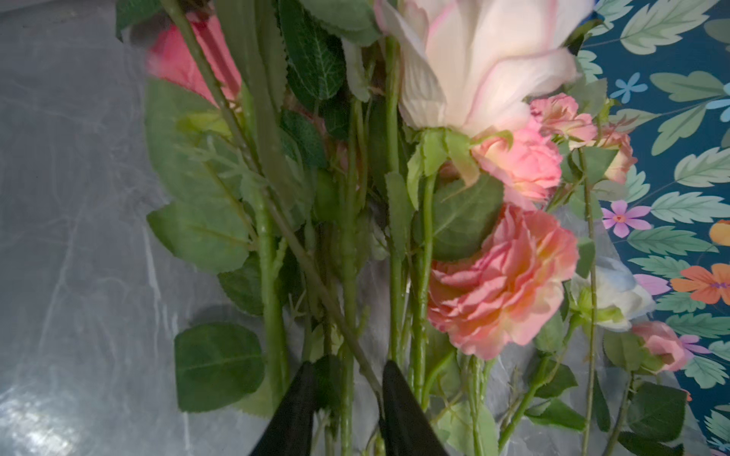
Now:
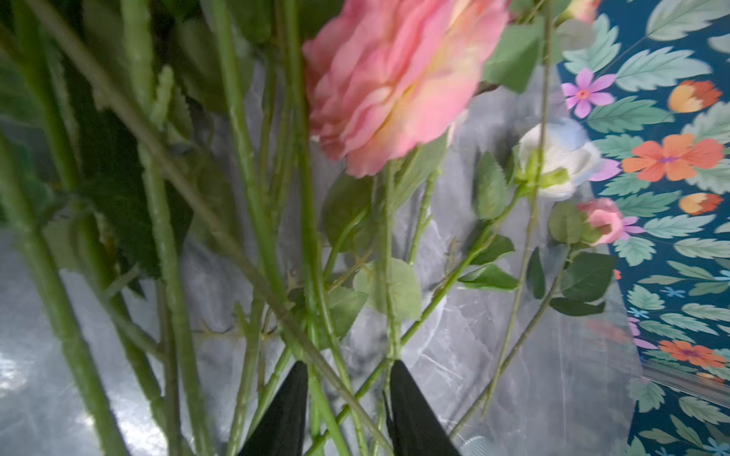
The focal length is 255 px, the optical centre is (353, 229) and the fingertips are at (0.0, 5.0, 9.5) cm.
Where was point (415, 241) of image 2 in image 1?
[485, 376]
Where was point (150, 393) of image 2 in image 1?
out of view
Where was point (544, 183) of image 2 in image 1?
[599, 317]
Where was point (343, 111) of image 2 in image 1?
[467, 322]
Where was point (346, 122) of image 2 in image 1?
[468, 328]
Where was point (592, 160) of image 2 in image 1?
[644, 302]
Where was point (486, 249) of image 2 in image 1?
[549, 382]
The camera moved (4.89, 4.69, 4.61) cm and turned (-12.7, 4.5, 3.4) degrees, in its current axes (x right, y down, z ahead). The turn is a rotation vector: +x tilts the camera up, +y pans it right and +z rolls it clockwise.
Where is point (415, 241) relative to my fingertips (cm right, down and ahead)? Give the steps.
In image 1: (485, 376)
Lens distortion: small, but non-square pixels can throw off triangulation
Depth by eye ≈ 17.9 cm
Right of the camera = (x - centre x) · depth / focal length = (415 - 353) · 17.9 / 255 = 4.4 cm
Down from the camera = (y - centre y) · depth / focal length = (241 - 229) · 17.9 / 255 = 0.8 cm
From the fingertips = (right, down, depth) - fingertips = (4.4, 0.8, 17.9) - (0.0, 5.0, 9.5) = (4.4, -4.2, 8.4) cm
Between the fingers? no
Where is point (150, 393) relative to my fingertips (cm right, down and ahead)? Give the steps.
In image 1: out of view, so can't triangulate
Depth by eye ≈ 8.8 cm
Right of the camera ≈ -7.0 cm
Down from the camera ≈ 5.3 cm
From the fingertips = (right, down, depth) - fingertips = (-7.0, 5.3, 8.8) - (0.0, 5.0, 9.5) = (-7.0, 0.3, -0.7) cm
Between the fingers? no
